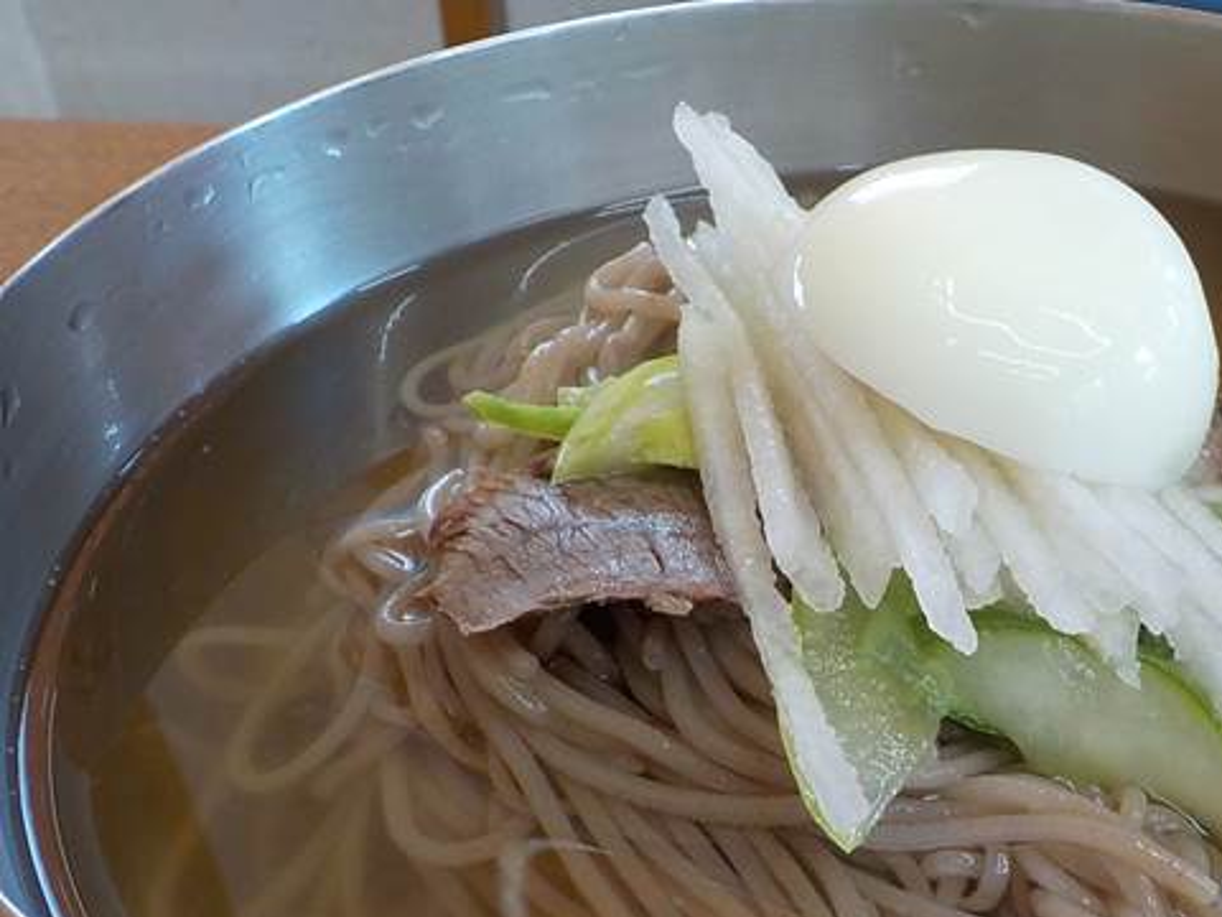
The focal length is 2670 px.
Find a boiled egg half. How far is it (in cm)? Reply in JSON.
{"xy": [1017, 309], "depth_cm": 33.0}
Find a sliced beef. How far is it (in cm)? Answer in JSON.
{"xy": [574, 548], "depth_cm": 34.4}
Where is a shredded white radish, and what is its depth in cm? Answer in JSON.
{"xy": [757, 576], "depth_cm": 33.4}
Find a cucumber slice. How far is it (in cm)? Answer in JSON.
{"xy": [1121, 732], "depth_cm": 34.0}
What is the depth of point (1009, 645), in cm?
33.6
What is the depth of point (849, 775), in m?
0.324
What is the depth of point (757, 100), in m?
0.446
